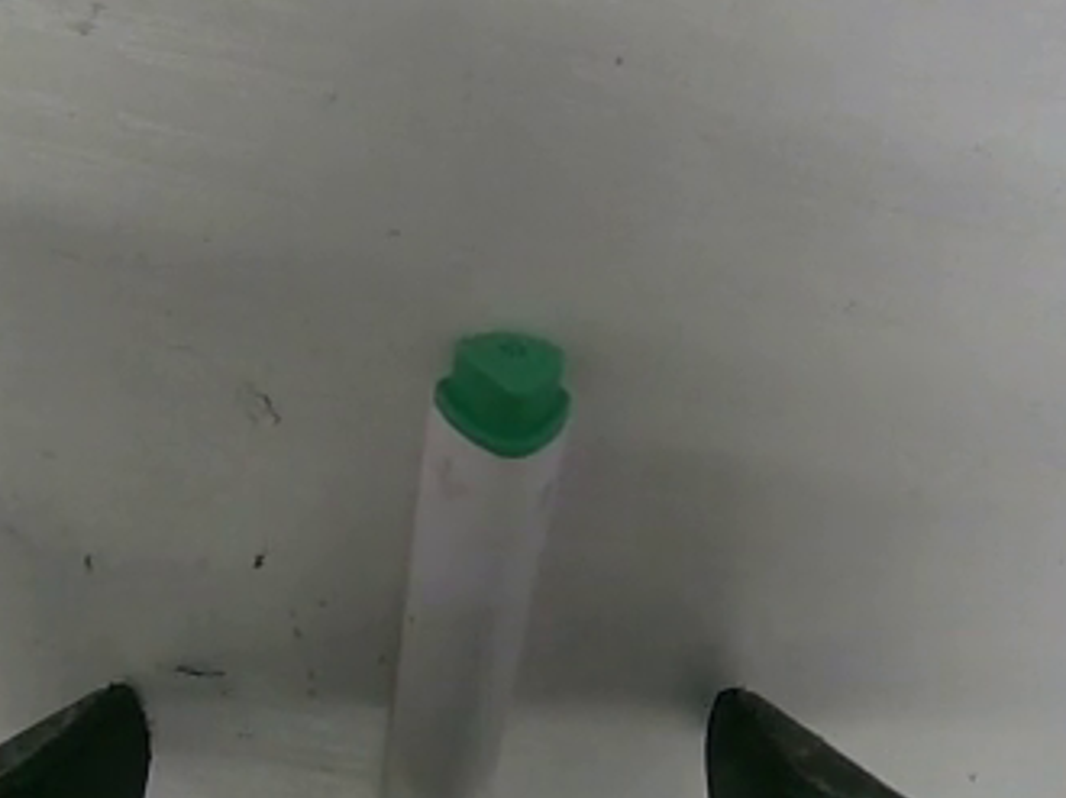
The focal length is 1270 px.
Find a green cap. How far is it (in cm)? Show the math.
Location: (508, 399)
Endpoints: (437, 395), (566, 395)
Size in the image = 566 − 437 = 129 px
Actual size ≈ 1.2 cm
Depth = focal length × actual size / size in the image = 1270 × 1.2 / 129 = 11.8 cm
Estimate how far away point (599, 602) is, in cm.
14.1
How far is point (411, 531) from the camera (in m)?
0.135
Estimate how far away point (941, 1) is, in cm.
10.2
